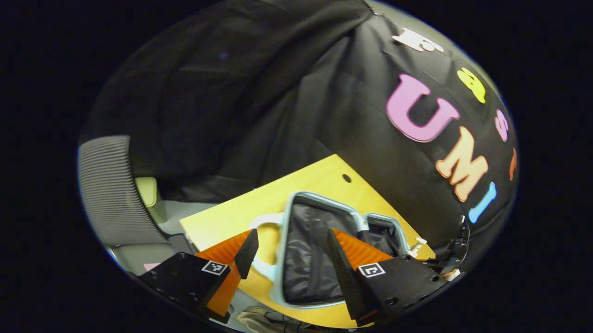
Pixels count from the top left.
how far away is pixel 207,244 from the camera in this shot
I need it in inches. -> I'd estimate 8 inches.
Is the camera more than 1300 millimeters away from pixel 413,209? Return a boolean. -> False
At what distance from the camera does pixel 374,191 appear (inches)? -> I'd estimate 27 inches.
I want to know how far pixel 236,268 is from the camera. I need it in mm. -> About 70 millimeters.
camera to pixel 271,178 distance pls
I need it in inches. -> The camera is 44 inches from pixel 271,178.
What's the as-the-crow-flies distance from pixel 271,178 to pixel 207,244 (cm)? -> It's about 91 centimeters.
